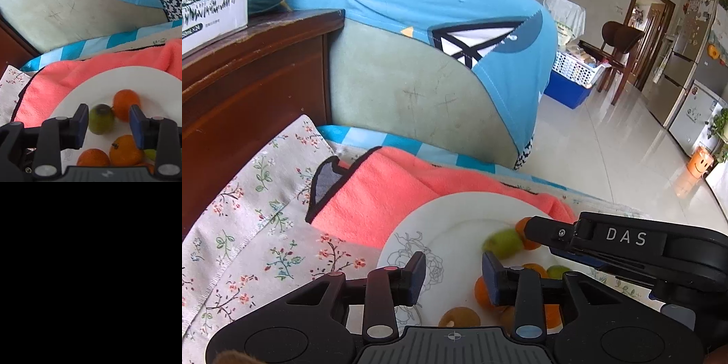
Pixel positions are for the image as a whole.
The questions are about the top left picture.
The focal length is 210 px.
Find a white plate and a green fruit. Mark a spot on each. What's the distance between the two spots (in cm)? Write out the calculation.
White plate: at (169, 85), depth ~ 19.0 cm
Green fruit: at (100, 119), depth ~ 19.4 cm
Gap in the image plane ~ 7.2 cm
Depth gap = 19.4 - 19.0 = 0.4 cm
Straight-line distance = sqrt(gap in the image plane**2 + depth gap**2) = sqrt(7.2**2 + 0.4**2) = 7.2 cm
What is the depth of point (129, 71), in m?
0.226
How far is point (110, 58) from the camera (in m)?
0.263
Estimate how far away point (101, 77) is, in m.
0.245
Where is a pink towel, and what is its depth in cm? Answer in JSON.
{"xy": [65, 85], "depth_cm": 27.9}
